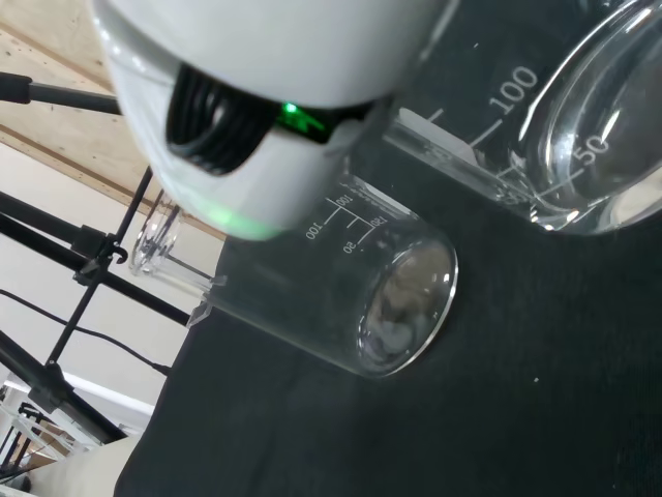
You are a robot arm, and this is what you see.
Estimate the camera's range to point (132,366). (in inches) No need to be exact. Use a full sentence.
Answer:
The estimated depth of point (132,366) from the camera is 82 in.
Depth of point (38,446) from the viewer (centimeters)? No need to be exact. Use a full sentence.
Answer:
From where the picture was taken, point (38,446) is about 345 cm away.
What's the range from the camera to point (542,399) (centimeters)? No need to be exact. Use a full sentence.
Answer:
The depth of point (542,399) is 16 cm.
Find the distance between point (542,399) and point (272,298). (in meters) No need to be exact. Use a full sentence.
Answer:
The distance of point (542,399) from point (272,298) is about 0.10 m.
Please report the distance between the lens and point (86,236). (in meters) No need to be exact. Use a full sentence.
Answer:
Point (86,236) has a depth from the camera of 0.72 m.
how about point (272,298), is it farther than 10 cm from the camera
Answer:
Yes
